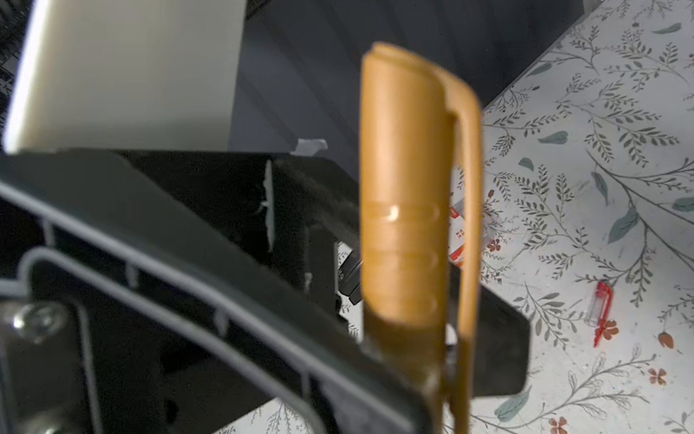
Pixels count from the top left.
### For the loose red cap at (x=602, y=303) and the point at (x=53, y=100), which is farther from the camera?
loose red cap at (x=602, y=303)

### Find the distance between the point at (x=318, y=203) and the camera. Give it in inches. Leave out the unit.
4.2

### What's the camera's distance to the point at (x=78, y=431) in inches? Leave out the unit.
3.1

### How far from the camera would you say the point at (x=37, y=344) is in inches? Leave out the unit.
3.0

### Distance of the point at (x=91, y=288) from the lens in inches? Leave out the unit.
3.0

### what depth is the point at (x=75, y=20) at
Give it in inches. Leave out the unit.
3.4

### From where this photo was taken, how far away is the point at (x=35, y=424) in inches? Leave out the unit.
3.0

